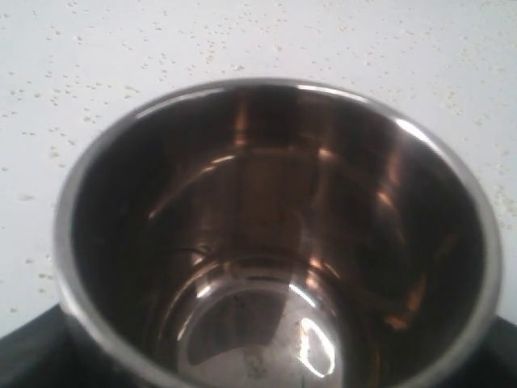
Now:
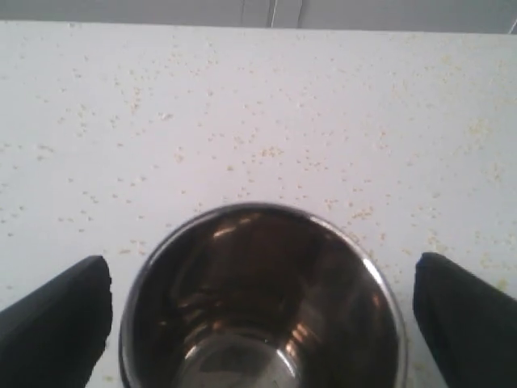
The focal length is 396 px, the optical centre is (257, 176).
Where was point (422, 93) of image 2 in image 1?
[494, 56]
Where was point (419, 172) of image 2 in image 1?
[488, 132]
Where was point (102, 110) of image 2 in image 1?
[178, 58]
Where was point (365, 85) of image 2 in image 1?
[435, 46]
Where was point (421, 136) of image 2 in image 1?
[491, 98]
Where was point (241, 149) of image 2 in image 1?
hidden
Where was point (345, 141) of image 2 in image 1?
[411, 98]
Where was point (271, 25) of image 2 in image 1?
out of view
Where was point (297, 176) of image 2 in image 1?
hidden
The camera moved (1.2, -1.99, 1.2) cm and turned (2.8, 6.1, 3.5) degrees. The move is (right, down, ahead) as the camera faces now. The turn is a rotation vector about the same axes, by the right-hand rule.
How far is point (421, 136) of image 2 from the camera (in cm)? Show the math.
Match in image 1: (491, 98)
Lens distortion: small
Without the rotation = (491, 98) rotated by (-2.8, -6.1, -3.5) degrees = (431, 110)
Shift in y = 110 - 136 = -26 px
Pixels from centre = 110 - 176 = -66 px
Depth = (focal length * move down - pixels from centre * move ahead) / shift = (396 * (-1.99) - (-66) * 1.2) / (-26) = (-788.04 - (-79.2)) / (-26) = -708.84 / (-26) = 27.3 cm
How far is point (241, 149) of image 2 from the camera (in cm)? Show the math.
Match in image 1: hidden, so can't triangulate
Estimated depth ~ 24.4 cm
